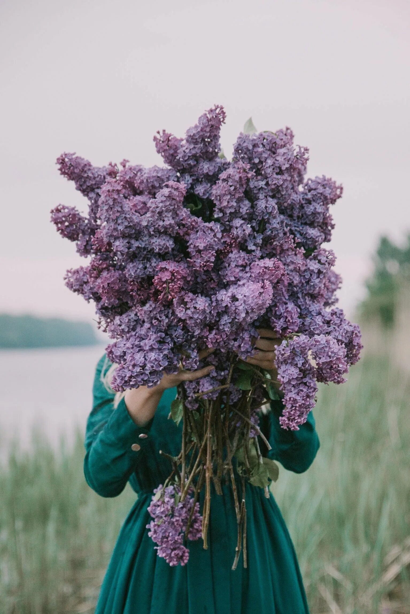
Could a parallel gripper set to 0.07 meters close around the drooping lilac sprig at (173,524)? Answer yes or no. no
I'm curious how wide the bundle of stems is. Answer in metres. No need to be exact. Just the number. 0.2
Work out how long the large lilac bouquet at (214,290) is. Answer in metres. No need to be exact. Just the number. 0.8
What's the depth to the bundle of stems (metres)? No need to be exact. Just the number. 1.5
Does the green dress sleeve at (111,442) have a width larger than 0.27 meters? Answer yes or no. no
